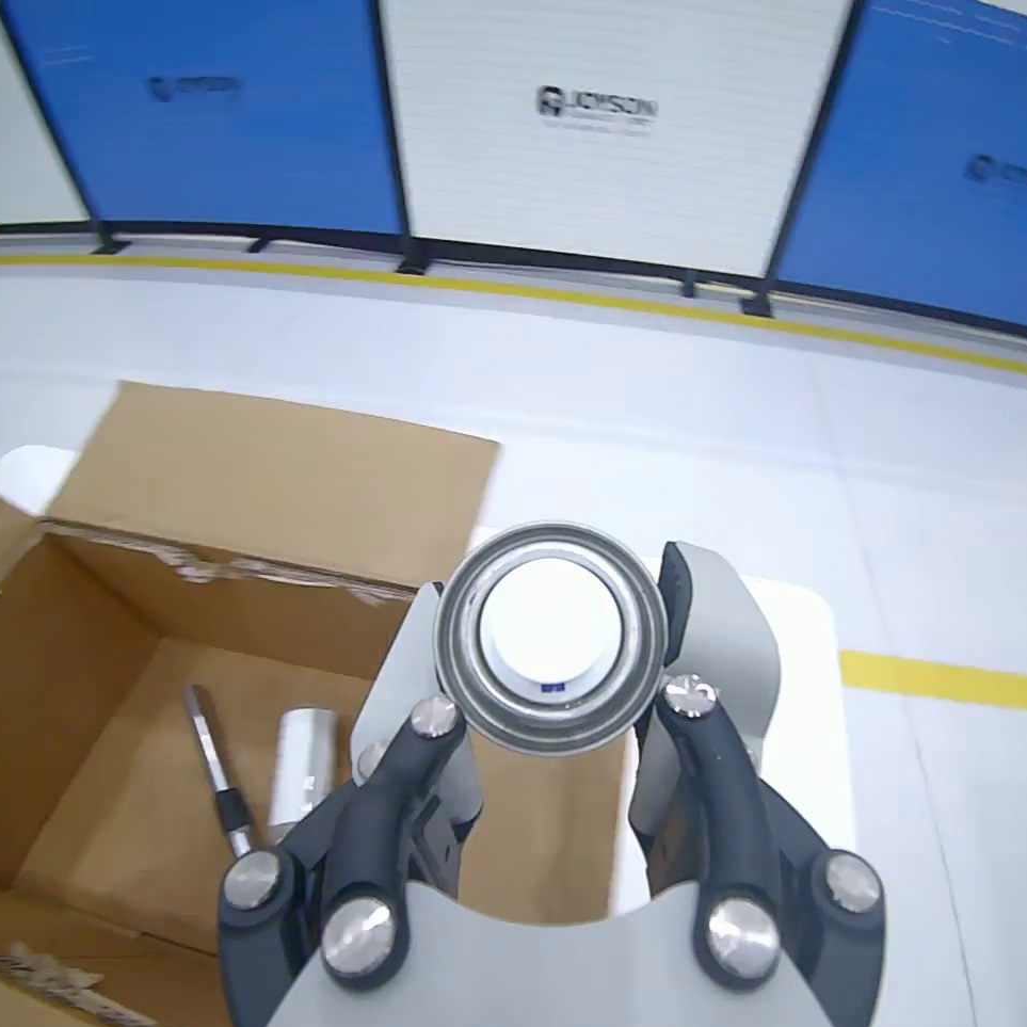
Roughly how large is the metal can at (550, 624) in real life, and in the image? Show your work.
Physical size ≈ 4.4 cm
Endpoints: (550, 523), (550, 754)
Size in pixels = 754 - 523 = 231 px
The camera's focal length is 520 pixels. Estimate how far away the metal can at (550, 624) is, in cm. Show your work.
Depth = focal length · physical size / size in pixels = 520 · 4.4 / 231 = 9.9 cm
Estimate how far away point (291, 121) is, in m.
1.81
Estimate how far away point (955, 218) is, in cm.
172.5
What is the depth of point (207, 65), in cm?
166.2
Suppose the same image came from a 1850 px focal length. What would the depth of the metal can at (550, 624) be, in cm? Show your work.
Depth = focal length · physical size / size in pixels = 1850 · 4.4 / 231 = 35.2 cm
